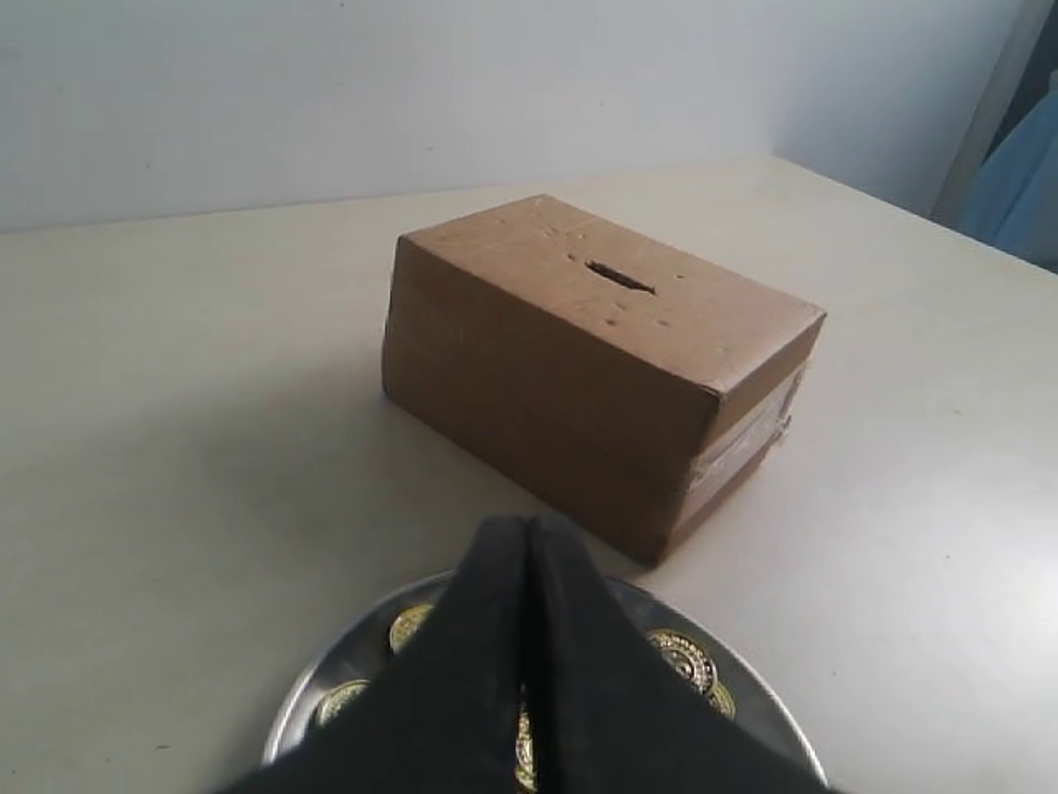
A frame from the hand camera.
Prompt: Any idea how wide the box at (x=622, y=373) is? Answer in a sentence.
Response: The physical width of the box at (x=622, y=373) comes out to 22.6 centimetres.

